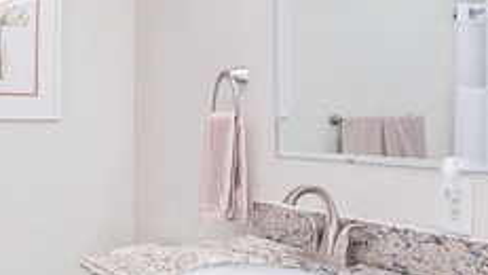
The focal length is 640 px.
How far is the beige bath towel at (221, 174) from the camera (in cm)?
198.5
